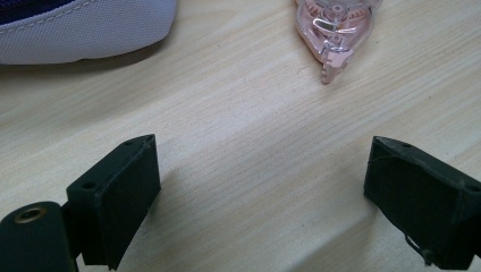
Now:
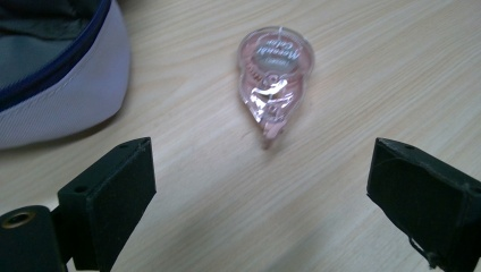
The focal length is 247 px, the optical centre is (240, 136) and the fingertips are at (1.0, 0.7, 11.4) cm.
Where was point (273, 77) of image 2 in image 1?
[337, 6]
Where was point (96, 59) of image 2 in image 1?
out of view
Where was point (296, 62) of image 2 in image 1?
out of view
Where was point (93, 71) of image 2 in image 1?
out of view
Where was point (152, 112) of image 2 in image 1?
[200, 43]
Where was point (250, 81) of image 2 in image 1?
[307, 15]
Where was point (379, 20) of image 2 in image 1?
out of view
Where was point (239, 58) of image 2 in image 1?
out of view
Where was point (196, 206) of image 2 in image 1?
[248, 136]
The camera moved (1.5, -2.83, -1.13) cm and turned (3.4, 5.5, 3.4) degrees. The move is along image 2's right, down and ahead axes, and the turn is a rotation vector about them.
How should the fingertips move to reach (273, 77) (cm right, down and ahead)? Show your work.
Match in image 1: (337, 6)
Lens distortion: small
Without the rotation = (337, 6) rotated by (-3.4, -5.5, -3.4) degrees = (301, 23)
Parallax in y = 23 - 77 = -54 px
Pixels from centre = 23 - 136 = -113 px
Depth = (focal length × move down - pixels from centre × move ahead) / parallax = (247 × (-2.83) - (-113) × (-1.13)) / (-54) = (-699.01 - 127.69) / (-54) = -826.7 / (-54) = 15.3 cm
Right of the camera = (x - centre x) × depth / focal length = (273 - 240) × 15.3 / 247 = 2.0 cm
Down from the camera = (y - centre y) × depth / focal length = (77 - 136) × 15.3 / 247 = -3.7 cm
From the fingertips = (right, down, depth) - fingertips = (2.0, -3.7, 15.3) - (1.0, 0.7, 11.4) = (1.0, -4.4, 3.9) cm
If I closed now, would that point be between the fingertips? no
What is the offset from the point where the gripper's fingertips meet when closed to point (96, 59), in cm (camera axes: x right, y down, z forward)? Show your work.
Match in image 1: out of view, so can't triangulate
Depth by eye ≈ 12.4 cm
Right of the camera = (x - centre x) × depth / focal length = (96 - 240) × 12.4 / 247 = -7.2 cm
Down from the camera = (y - centre y) × depth / focal length = (59 - 136) × 12.4 / 247 = -3.9 cm
From the fingertips = (right, down, depth) - fingertips = (-7.2, -3.9, 12.4) - (1.0, 0.7, 11.4) = (-8.2, -4.6, 1.0) cm
If I closed now, would that point be between the fingertips? no
